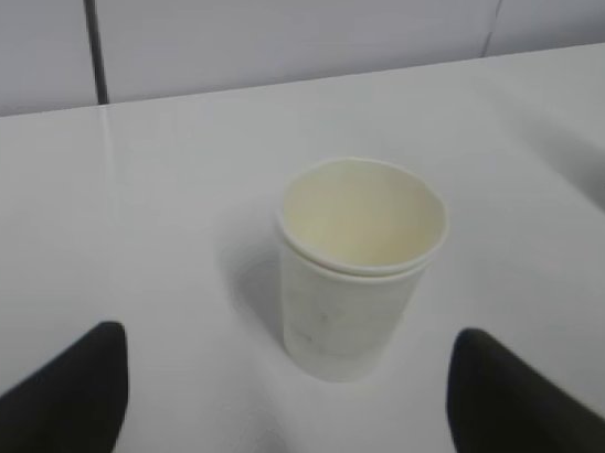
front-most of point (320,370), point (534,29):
point (320,370)
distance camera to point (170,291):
28.7 centimeters
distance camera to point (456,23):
53.6 centimeters
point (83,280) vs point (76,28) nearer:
point (83,280)
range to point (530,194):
38.6 centimeters
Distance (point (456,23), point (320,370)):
41.3 centimeters
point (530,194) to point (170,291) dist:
25.6 centimeters
